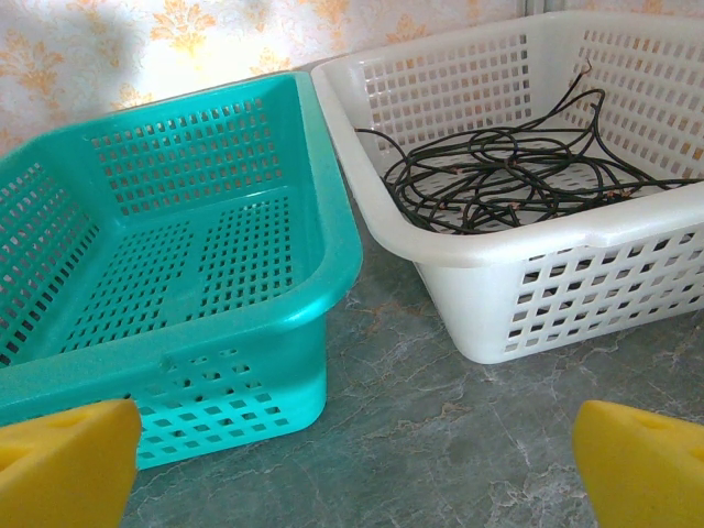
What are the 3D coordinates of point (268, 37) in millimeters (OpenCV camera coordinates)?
(-86, -218, 419)

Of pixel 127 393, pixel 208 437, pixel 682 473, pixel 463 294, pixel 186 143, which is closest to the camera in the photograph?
pixel 682 473

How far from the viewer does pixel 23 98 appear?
0.405 meters

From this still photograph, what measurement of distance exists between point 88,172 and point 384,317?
1.077ft

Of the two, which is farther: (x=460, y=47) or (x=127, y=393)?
(x=460, y=47)

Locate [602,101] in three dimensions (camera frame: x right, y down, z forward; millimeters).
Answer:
(207, -134, 359)

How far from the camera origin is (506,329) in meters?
0.197

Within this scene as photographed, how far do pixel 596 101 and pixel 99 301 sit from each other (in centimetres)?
45.0

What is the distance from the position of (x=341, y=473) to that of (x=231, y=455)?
0.186 ft

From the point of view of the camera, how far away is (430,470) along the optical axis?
18.6cm

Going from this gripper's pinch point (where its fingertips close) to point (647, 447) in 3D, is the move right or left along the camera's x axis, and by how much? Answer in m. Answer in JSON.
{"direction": "right", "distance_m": 0.048}

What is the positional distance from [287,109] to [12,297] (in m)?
0.261

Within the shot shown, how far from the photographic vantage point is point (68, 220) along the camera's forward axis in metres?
0.376

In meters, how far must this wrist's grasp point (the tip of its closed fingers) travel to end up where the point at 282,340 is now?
0.059

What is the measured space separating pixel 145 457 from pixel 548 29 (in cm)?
46.9

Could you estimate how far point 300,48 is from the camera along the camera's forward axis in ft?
1.410

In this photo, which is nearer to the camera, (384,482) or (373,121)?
(384,482)

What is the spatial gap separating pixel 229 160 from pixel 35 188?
0.162 m

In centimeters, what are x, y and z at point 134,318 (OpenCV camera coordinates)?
(-15.9, 4.2, 30.7)

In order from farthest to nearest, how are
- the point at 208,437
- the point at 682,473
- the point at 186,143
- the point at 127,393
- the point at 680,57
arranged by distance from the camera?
the point at 186,143
the point at 680,57
the point at 208,437
the point at 127,393
the point at 682,473

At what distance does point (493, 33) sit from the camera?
1.348ft

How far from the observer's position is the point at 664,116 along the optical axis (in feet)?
1.019

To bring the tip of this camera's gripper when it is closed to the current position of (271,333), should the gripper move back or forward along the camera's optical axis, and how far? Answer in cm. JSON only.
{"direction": "forward", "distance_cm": 3.1}

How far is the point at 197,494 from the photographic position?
0.644ft

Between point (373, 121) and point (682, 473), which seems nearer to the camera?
point (682, 473)

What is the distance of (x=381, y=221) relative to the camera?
0.154 meters

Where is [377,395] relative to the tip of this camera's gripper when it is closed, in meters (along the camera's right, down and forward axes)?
(0.011, 0.034, 0.128)
